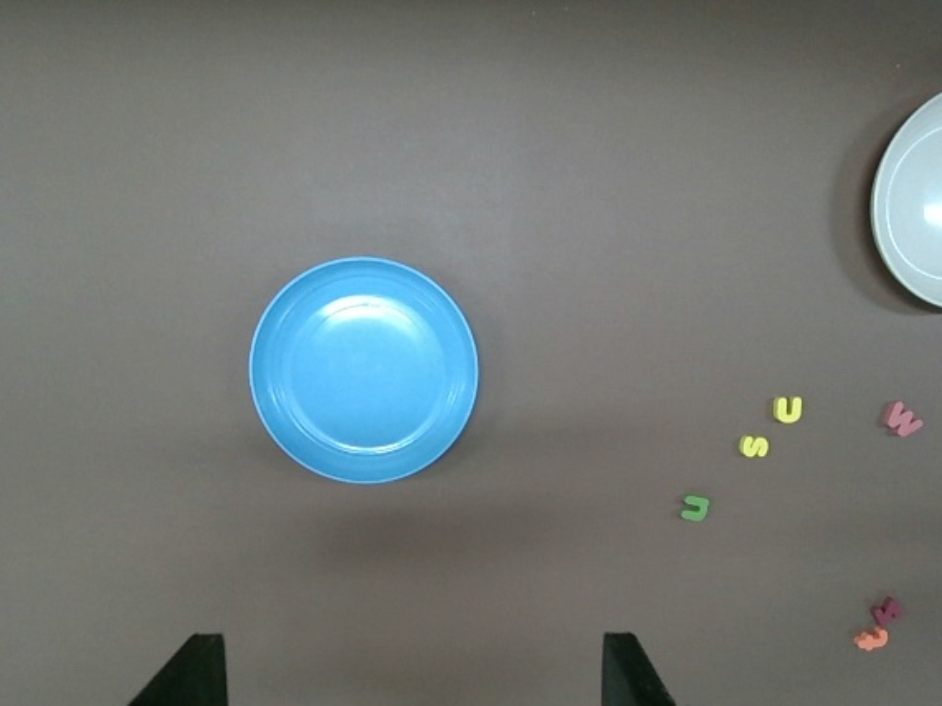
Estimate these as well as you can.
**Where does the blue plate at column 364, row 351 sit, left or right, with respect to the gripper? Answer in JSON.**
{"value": "left"}

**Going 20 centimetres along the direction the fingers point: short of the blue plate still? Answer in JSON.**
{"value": true}

